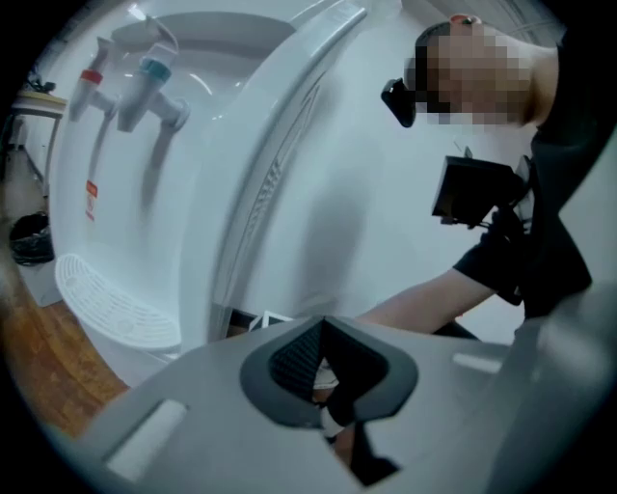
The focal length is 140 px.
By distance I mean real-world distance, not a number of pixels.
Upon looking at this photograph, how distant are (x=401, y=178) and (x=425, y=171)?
15.5 centimetres

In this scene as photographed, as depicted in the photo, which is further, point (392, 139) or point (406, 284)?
point (406, 284)

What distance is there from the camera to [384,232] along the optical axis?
58.2 centimetres

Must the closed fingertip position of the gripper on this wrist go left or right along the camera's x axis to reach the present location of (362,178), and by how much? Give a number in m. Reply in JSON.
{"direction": "right", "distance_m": 0.174}

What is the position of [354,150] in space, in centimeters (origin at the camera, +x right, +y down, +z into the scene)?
(14.9, -34.8, 47.0)

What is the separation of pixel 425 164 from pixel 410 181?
13.4cm

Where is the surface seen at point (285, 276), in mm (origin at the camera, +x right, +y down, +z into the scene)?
(-113, 126, 579)

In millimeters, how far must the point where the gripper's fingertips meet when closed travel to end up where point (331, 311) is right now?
606

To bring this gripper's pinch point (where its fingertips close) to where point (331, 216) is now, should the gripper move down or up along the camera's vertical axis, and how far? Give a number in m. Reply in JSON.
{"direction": "up", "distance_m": 0.162}

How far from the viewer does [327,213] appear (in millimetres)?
530

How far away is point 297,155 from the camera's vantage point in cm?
45.3

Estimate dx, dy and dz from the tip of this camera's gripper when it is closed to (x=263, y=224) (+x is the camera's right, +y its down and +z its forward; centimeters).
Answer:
(-19.1, -13.1, 40.3)

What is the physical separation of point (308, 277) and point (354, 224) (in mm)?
285

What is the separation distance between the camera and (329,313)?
0.654m

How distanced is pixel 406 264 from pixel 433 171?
0.476m

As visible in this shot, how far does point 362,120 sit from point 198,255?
0.655 m

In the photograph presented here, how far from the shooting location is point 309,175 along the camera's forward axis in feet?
1.571

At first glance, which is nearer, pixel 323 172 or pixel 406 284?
pixel 323 172

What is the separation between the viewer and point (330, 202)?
519 millimetres

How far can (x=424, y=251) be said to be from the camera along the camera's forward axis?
0.643 metres

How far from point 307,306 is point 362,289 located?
10.59 inches

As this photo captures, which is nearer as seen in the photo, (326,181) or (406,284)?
(326,181)

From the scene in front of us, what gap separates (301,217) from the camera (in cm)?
52.1

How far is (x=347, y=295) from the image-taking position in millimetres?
641

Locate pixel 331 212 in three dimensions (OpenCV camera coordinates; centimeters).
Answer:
(6.5, -12.2, 53.1)
